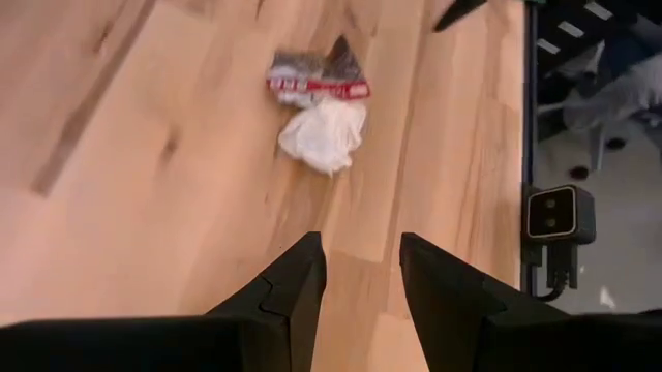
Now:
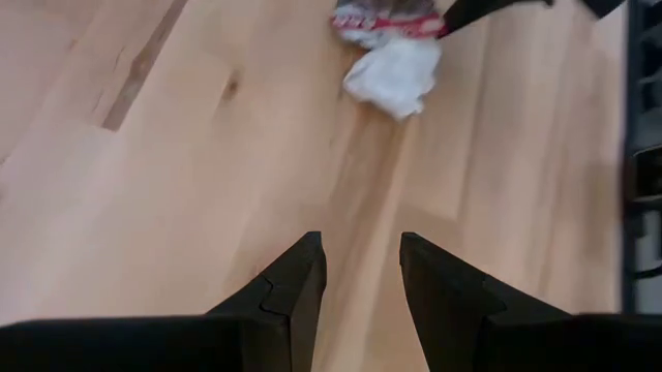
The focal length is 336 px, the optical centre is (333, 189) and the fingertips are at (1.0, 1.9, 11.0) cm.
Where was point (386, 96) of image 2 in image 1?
[318, 154]
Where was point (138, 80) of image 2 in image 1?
[70, 140]
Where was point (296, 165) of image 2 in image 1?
[233, 222]
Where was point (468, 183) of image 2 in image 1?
[393, 228]
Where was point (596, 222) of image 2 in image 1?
[503, 254]
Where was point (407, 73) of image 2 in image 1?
[336, 133]
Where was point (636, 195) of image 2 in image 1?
[530, 234]
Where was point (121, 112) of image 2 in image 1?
[53, 173]
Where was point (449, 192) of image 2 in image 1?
[377, 237]
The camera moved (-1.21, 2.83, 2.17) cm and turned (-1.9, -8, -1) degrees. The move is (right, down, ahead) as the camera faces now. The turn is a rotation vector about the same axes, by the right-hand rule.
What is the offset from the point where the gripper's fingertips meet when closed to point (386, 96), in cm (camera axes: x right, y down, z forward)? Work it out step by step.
In image 1: (318, 154)
Lens distortion: small
Without the rotation = (318, 154) rotated by (1.9, 8, 1) degrees = (366, 143)
Shift in y = 143 - 96 = 47 px
Pixels from centre = 143 - 189 = -46 px
Depth = (focal length * move down - pixels from centre * move ahead) / shift = (336 * 2.83 - (-46) * 2.17) / 47 = (950.88 - (-99.82)) / 47 = 1050.7 / 47 = 22.4 cm
Right of the camera = (x - centre x) * depth / focal length = (386 - 333) * 22.4 / 336 = 3.5 cm
Down from the camera = (y - centre y) * depth / focal length = (96 - 189) * 22.4 / 336 = -6.2 cm
From the fingertips = (right, down, depth) - fingertips = (3.5, -6.2, 22.4) - (1.0, 1.9, 11.0) = (2.5, -8.1, 11.4) cm
Between the fingers? no
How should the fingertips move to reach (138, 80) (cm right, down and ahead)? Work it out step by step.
In image 1: (70, 140)
Lens distortion: small
Without the rotation = (70, 140) rotated by (1.9, 8, 1) degrees = (138, 130)
Shift in y = 130 - 80 = 50 px
Pixels from centre = 130 - 189 = -59 px
Depth = (focal length * move down - pixels from centre * move ahead) / shift = (336 * 2.83 - (-59) * 2.17) / 50 = (950.88 - (-128.03)) / 50 = 1078.91 / 50 = 21.6 cm
Right of the camera ≈ -12.7 cm
Down from the camera ≈ -7.1 cm
From the fingertips = (right, down, depth) - fingertips = (-12.7, -7.1, 21.6) - (1.0, 1.9, 11.0) = (-13.7, -9.0, 10.6) cm
Between the fingers? no
